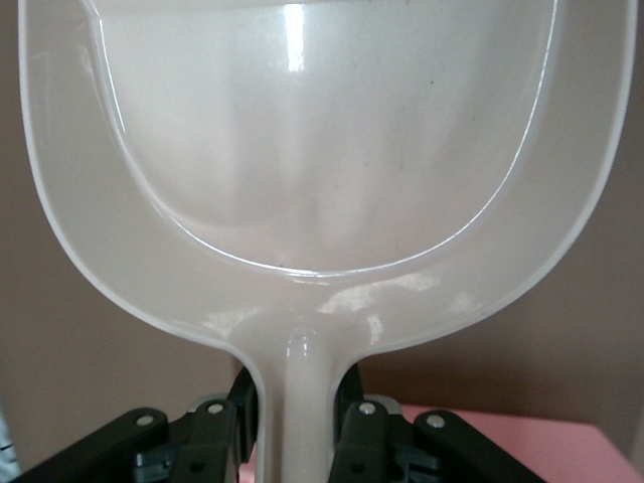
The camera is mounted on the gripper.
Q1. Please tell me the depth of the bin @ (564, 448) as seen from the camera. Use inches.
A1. It's 11.4 inches away.

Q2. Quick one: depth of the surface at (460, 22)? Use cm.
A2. Roughly 17.4 centimetres from the viewpoint.

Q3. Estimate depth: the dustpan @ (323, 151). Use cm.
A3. It's 19.0 centimetres away.

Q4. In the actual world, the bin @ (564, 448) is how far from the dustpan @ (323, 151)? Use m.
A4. roughly 0.284 metres

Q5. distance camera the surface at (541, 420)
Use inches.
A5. It's roughly 12.5 inches from the lens.

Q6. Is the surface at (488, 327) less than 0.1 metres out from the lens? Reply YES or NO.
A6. NO.

